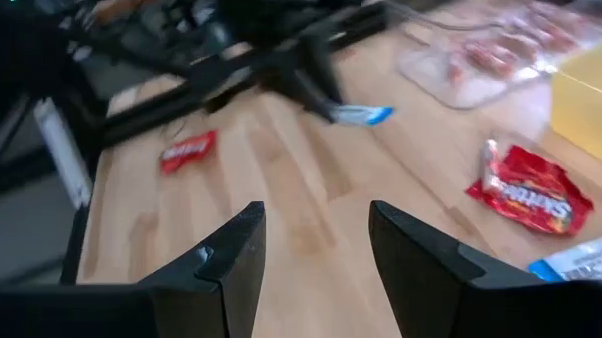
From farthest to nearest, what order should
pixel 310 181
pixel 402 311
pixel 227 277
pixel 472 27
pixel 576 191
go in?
pixel 472 27
pixel 310 181
pixel 576 191
pixel 402 311
pixel 227 277

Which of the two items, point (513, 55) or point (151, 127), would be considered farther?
point (151, 127)

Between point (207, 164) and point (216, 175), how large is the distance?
0.029 m

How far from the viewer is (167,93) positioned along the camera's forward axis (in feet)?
1.802

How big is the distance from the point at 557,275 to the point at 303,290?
188 mm

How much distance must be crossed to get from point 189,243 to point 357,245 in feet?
0.580

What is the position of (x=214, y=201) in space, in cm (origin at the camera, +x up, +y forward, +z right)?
(-3.8, 37.8, -10.1)

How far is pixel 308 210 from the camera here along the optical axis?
1.104 feet

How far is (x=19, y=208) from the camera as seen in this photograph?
46.4 centimetres

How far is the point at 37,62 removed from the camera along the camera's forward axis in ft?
1.354

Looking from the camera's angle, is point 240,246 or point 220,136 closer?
point 240,246

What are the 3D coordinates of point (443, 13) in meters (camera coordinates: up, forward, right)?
(0.260, 0.541, 0.238)

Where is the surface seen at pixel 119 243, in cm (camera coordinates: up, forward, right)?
(-8.5, 36.9, -20.9)

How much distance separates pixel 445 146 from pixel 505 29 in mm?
237

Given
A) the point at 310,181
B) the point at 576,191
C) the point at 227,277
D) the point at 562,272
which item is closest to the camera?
the point at 227,277

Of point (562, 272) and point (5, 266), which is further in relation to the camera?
point (5, 266)

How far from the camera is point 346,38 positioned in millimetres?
538

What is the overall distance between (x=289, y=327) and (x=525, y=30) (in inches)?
18.59

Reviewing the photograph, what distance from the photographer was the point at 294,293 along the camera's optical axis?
281mm

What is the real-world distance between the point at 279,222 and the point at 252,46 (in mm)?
171

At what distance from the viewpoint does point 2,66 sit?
39.6cm

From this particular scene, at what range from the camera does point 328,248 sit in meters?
0.303

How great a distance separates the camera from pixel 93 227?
1.308 ft
